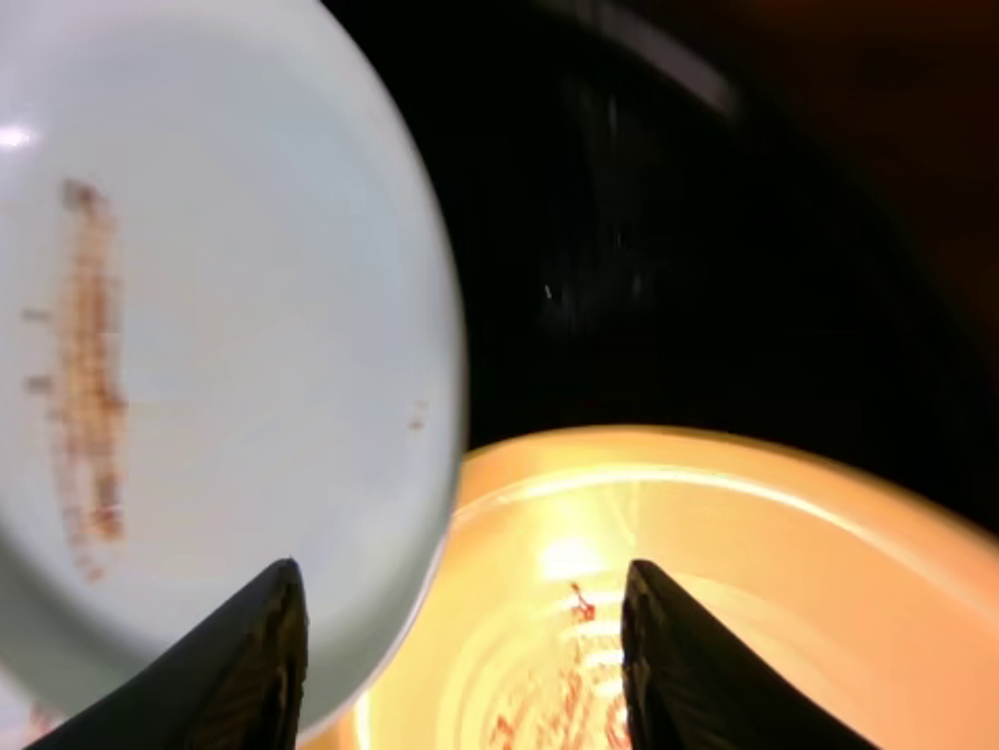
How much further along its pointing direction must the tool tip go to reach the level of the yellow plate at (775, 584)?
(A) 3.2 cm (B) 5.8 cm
(A) 3.2 cm
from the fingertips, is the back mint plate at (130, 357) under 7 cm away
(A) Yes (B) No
(B) No
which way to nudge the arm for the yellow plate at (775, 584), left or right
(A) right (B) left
(A) right
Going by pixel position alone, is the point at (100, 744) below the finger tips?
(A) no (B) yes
(B) yes
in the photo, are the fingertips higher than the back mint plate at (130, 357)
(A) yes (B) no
(B) no
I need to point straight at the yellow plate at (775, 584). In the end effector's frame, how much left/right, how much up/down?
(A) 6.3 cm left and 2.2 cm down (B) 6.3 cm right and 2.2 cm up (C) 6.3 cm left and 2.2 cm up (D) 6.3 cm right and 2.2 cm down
(D) 6.3 cm right and 2.2 cm down
